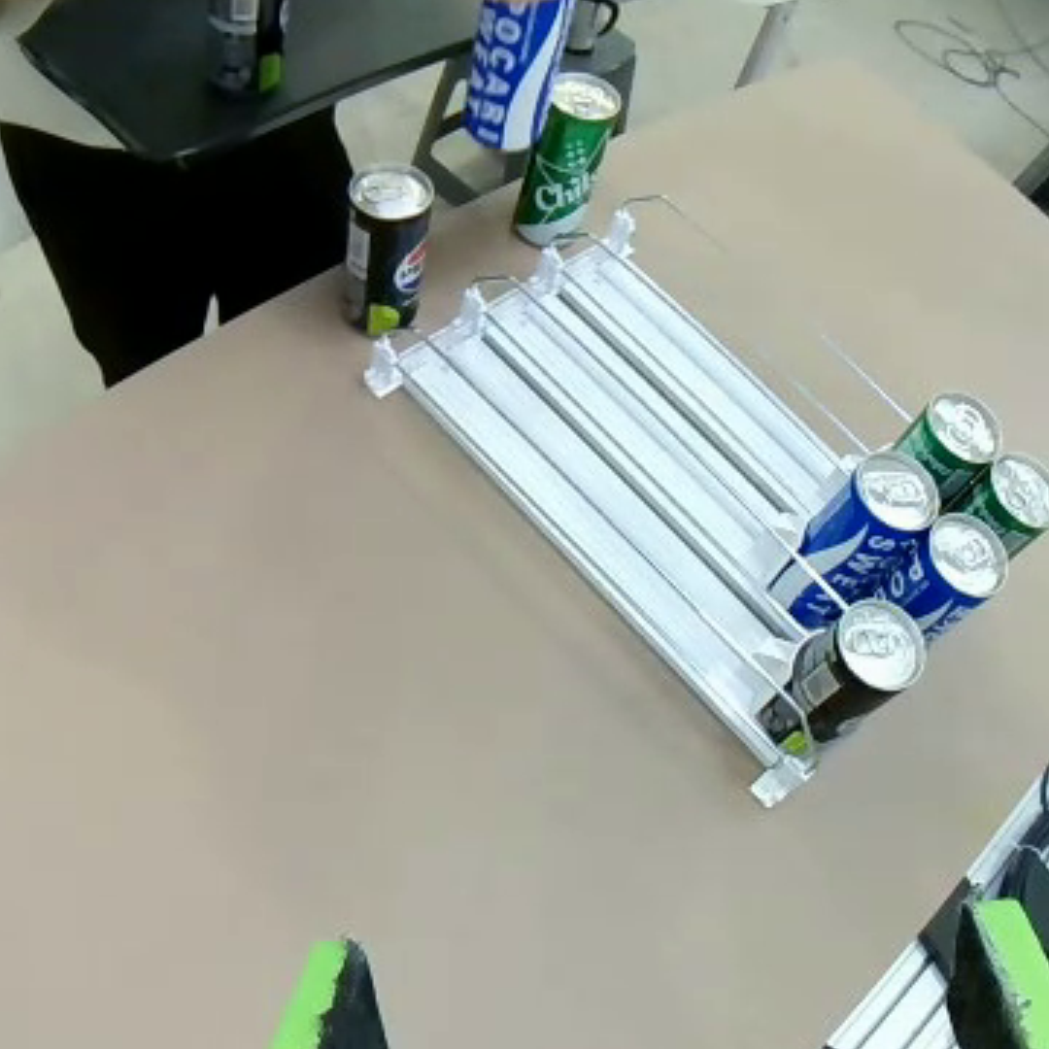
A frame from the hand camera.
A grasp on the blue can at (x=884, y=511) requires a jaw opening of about 5.0 cm.
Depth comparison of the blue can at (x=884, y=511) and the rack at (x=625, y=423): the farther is the rack.
